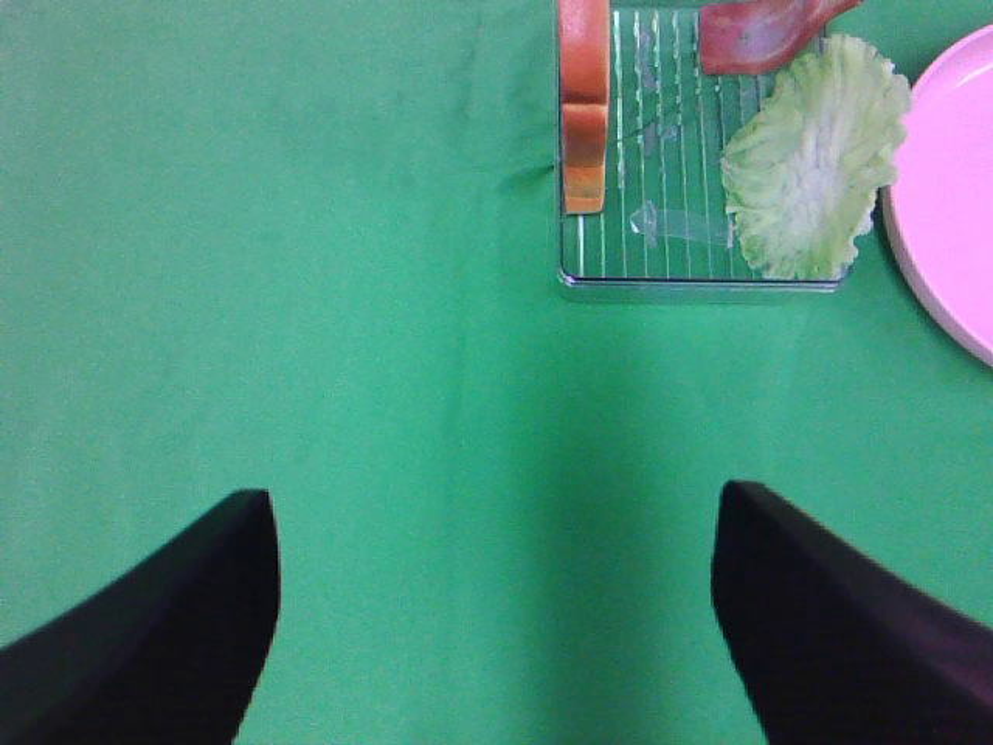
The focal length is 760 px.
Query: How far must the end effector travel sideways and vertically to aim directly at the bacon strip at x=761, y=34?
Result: Move 6.0 in to the right and 3.1 in up to align with the bacon strip at x=761, y=34.
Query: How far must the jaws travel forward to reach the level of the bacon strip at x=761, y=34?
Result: Approx. 14.0 in.
